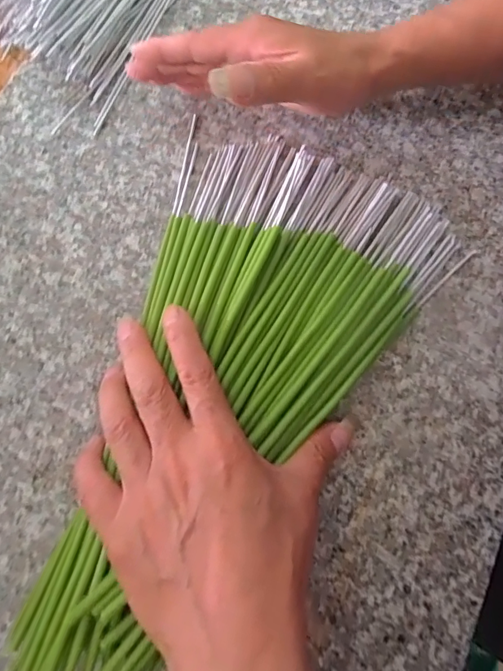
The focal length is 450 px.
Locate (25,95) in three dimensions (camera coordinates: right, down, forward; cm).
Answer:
(-18.1, -19.3, 31.6)

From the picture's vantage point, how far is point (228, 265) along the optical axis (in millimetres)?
301

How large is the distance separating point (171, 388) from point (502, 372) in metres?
0.221

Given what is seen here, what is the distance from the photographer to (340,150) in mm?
317

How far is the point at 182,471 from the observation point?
0.860 ft

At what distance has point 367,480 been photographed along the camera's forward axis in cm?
32.6

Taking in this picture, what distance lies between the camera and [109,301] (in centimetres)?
32.1

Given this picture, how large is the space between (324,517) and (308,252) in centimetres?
16.4

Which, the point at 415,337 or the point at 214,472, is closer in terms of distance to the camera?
the point at 214,472

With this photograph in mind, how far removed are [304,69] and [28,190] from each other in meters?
0.224

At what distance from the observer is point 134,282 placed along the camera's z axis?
1.050 ft

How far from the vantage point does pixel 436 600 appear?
32.8 centimetres

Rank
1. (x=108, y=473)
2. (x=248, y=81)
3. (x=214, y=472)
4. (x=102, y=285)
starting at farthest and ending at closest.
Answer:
(x=102, y=285) > (x=108, y=473) > (x=214, y=472) > (x=248, y=81)

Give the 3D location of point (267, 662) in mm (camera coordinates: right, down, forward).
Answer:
(7, 124, 234)

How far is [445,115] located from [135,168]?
247 mm

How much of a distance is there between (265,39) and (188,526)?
10.32 inches

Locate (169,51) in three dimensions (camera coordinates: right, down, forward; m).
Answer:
(-0.053, -0.182, 0.246)

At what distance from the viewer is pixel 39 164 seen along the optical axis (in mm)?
317

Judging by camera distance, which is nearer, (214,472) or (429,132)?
(214,472)

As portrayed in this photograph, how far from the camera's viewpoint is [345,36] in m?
0.233

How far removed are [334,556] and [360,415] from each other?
0.267 ft

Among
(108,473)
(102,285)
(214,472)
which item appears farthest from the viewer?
(102,285)

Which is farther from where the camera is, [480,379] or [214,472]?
[480,379]
